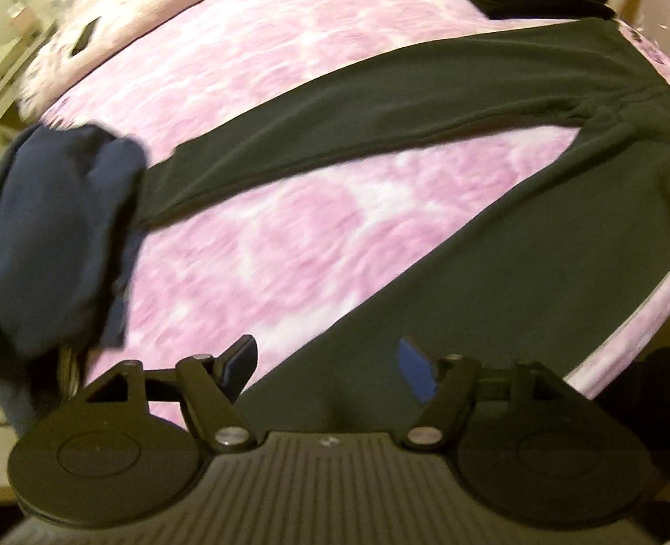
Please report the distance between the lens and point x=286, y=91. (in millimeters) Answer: About 403 mm.
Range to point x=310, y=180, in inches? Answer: About 13.6 in.
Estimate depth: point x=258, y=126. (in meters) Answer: About 0.387 m.
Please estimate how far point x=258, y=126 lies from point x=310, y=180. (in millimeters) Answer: About 121 mm.
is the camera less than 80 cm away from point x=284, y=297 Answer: Yes.
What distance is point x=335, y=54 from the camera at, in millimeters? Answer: About 414 mm.
